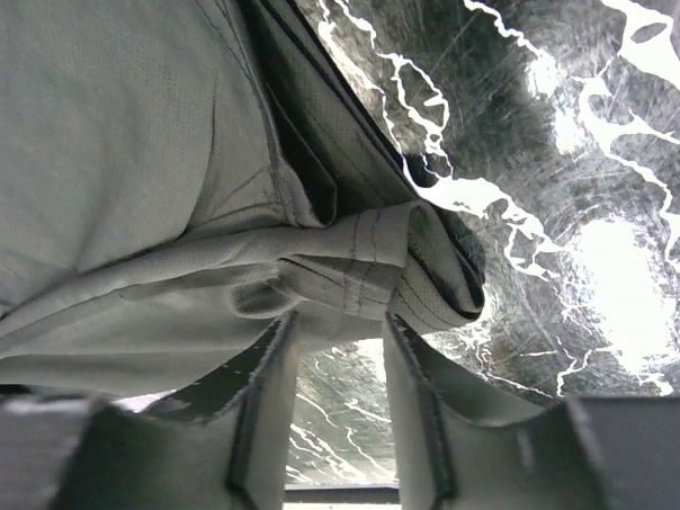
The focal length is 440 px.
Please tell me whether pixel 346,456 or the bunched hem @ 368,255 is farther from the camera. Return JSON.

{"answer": "pixel 346,456"}

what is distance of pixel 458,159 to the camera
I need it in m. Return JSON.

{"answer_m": 0.141}

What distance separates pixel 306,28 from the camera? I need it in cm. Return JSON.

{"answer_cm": 12.4}

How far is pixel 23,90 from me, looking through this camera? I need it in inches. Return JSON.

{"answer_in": 6.3}

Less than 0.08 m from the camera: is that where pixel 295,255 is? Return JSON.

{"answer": false}

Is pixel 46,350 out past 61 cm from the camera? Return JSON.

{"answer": false}

